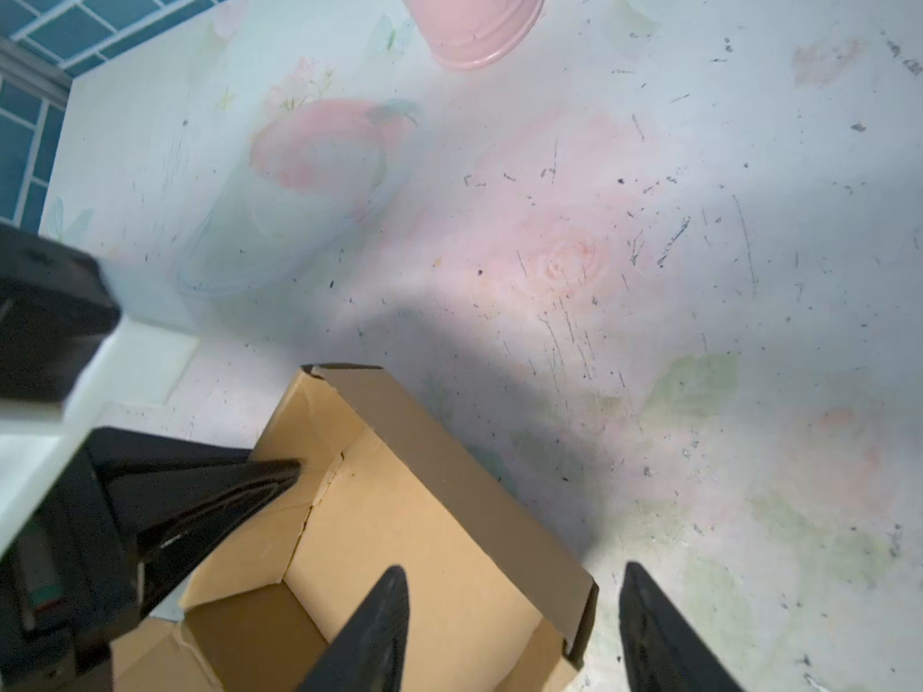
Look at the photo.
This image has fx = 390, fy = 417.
- How far should I advance the hand so its fingertips are level with the pink cup located at column 469, row 30 (meters)? Digits only.
= 0.250
- For the box located at column 391, row 498, what's the left/right correction for the gripper (meters)? Digits only. Count right as positive.
= -0.063
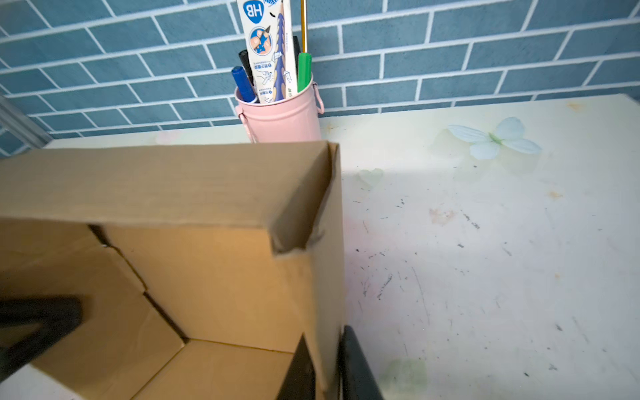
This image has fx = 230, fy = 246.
- How far should I advance the hand so its fingertips are level with the pencil pack located at column 265, row 17 (meters)? Digits only.
= 0.216
- For the paper box located at column 196, row 286, what's the left/right correction for the gripper (meters)? Digits only. Positive means right.
= -0.084
